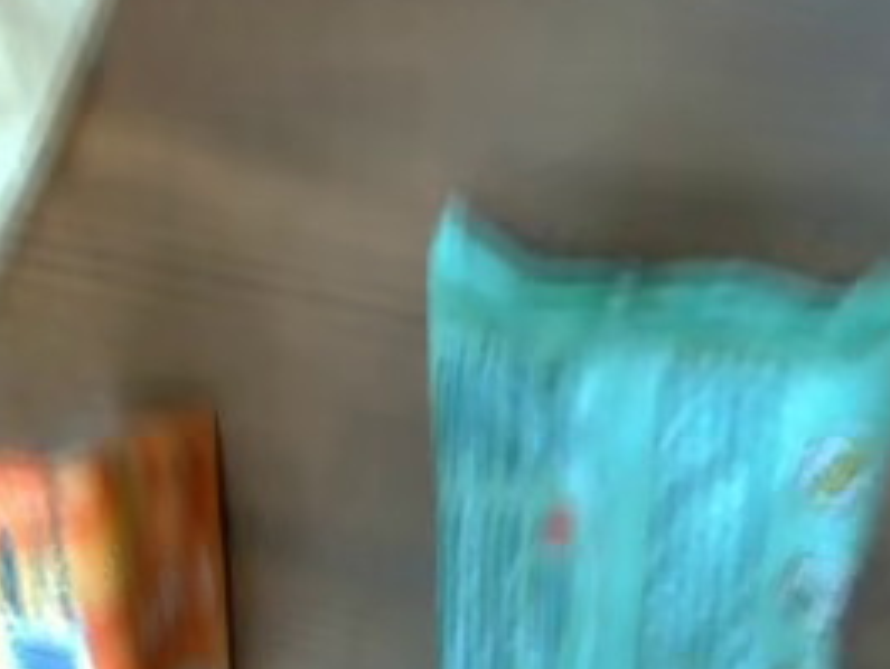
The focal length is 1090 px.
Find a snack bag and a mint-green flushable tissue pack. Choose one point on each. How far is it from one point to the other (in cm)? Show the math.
Snack bag: pixel (95, 529), depth ≈ 17.6 cm
Mint-green flushable tissue pack: pixel (670, 398), depth ≈ 17.0 cm
Gap in the image plane ≈ 9.4 cm
Depth gap = 17.6 - 17.0 = 0.6 cm
Distance = √(gap in the image plane² + depth gap²) = √(9.4² + 0.6²) = 9.4 cm
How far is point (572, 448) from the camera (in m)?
0.177
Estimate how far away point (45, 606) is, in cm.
17.7
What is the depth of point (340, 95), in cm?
20.4
